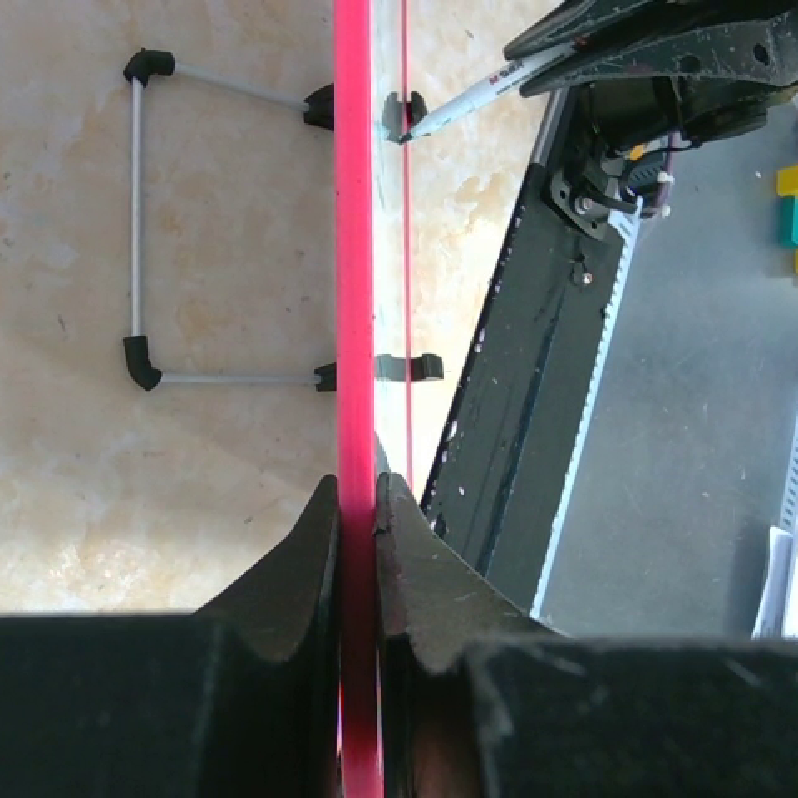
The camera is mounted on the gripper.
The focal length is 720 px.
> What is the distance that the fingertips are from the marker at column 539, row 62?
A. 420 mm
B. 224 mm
B. 224 mm
